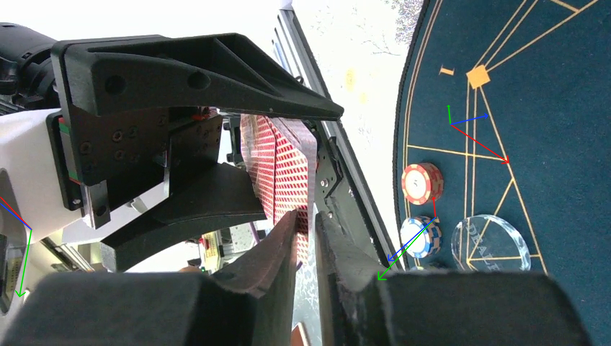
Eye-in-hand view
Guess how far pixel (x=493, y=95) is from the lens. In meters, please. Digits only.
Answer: 0.239
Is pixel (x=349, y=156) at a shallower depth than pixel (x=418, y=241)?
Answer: no
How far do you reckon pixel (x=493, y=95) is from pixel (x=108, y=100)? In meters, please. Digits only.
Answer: 0.253
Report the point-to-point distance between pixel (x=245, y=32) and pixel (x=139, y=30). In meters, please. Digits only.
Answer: 0.209
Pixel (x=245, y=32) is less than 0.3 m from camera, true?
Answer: no
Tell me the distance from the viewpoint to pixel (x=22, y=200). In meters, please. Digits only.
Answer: 0.126
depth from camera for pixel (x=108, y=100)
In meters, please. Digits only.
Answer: 0.112
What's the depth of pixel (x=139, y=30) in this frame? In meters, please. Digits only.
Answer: 0.603
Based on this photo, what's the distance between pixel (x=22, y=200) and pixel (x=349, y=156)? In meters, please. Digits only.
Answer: 0.382
